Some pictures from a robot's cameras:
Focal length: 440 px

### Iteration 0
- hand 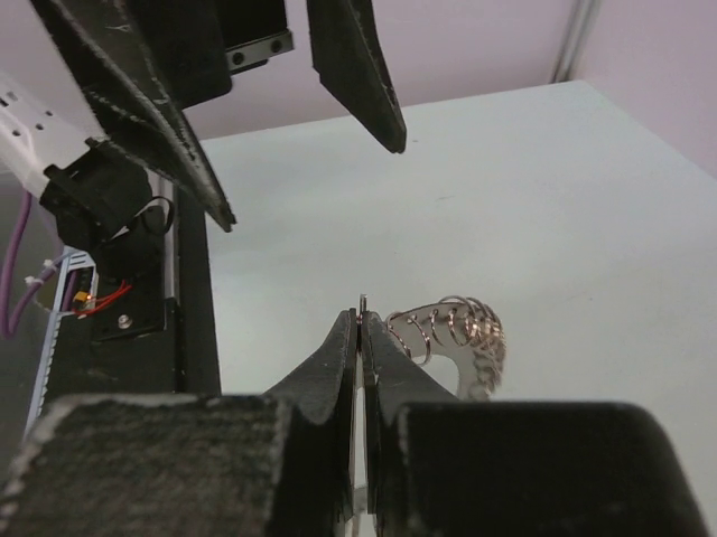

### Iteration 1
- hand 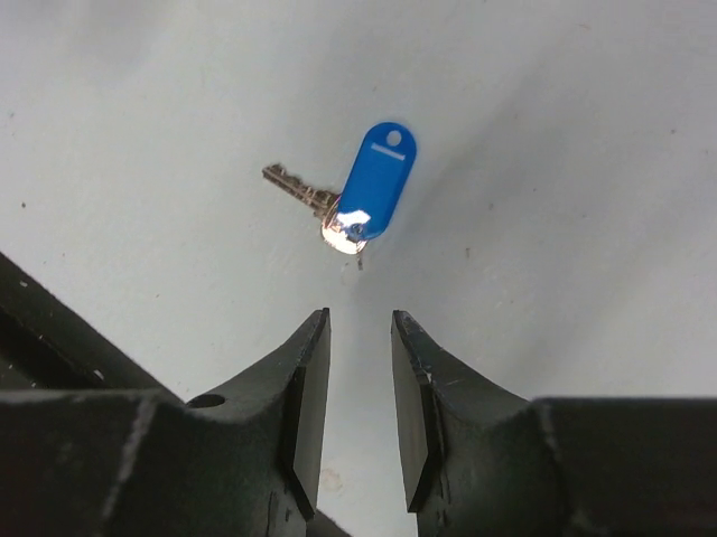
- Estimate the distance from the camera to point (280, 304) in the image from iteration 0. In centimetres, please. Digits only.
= 47.9

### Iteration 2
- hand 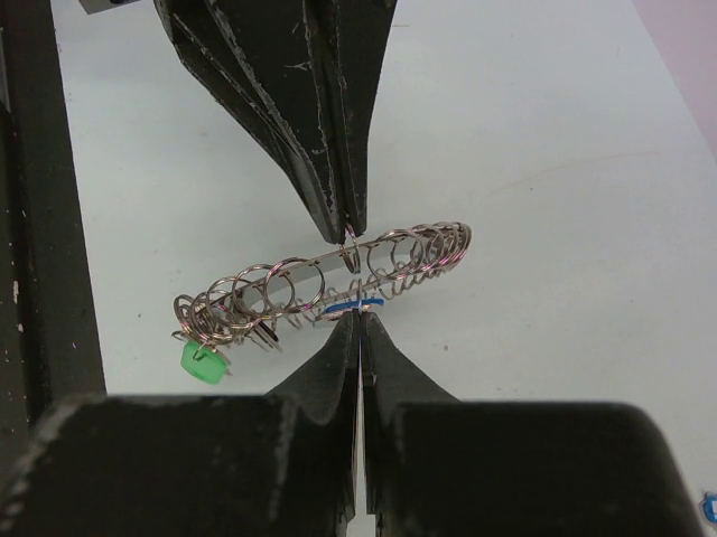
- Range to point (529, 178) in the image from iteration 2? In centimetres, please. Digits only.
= 44.8
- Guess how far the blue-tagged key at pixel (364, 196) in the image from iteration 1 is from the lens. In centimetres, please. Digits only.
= 17.9

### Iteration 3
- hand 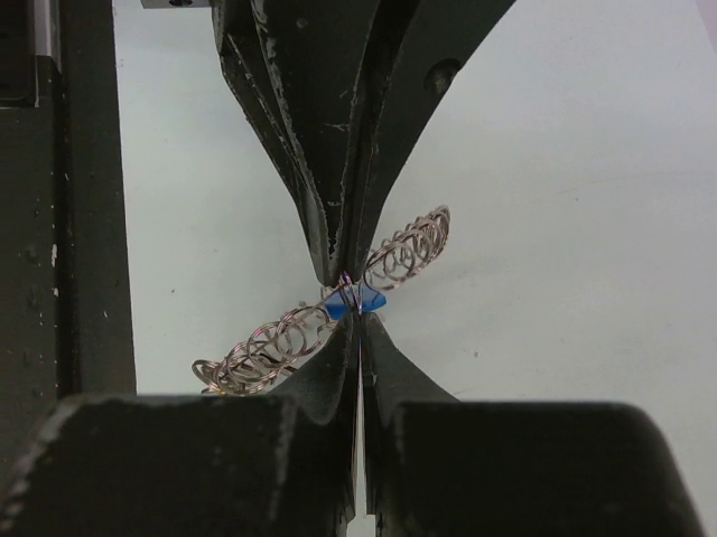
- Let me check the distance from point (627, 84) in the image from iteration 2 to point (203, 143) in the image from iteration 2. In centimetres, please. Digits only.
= 51.4
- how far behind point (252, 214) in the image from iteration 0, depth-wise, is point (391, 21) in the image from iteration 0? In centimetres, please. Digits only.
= 11.4

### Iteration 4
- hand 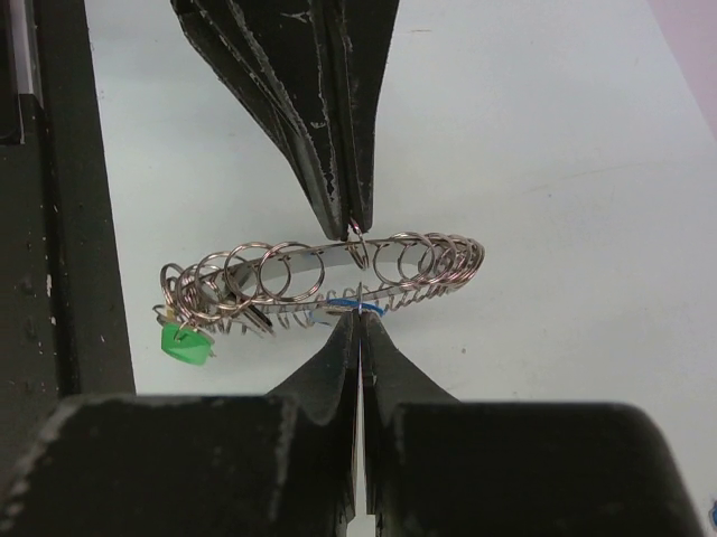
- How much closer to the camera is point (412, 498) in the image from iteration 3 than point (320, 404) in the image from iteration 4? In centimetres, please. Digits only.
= 4.0
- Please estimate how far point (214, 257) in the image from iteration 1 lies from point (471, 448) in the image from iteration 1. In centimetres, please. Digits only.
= 16.7
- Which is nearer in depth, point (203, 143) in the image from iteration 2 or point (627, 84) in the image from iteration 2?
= point (203, 143) in the image from iteration 2
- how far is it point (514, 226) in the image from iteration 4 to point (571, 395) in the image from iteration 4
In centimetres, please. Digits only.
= 16.3
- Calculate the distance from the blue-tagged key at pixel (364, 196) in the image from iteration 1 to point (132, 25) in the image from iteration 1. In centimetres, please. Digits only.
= 12.5
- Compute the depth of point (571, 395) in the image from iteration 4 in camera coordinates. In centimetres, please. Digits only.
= 38.6
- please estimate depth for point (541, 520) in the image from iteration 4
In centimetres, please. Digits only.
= 2.9
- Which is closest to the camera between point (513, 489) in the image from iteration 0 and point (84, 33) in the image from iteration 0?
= point (513, 489) in the image from iteration 0
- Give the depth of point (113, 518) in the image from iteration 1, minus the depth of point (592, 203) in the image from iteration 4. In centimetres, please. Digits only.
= -43.4
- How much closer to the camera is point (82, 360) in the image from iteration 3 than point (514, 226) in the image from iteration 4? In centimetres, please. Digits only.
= 14.4
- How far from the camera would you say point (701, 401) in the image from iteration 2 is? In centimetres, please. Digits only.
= 42.3
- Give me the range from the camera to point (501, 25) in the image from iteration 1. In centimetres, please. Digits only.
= 16.8
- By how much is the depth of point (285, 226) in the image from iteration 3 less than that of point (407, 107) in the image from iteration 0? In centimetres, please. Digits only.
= 41.3
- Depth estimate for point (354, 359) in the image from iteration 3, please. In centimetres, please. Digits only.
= 10.2
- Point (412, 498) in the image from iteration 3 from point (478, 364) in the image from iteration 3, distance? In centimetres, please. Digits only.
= 33.6
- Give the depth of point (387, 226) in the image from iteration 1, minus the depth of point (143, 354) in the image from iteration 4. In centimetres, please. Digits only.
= -11.8
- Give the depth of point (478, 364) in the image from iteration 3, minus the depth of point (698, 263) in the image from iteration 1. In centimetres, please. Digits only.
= 18.3
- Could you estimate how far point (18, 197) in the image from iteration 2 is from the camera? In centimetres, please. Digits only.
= 30.8
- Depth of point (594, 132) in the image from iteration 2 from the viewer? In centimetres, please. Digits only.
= 49.8
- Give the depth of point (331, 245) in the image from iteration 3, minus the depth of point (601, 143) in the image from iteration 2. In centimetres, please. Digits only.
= -36.0
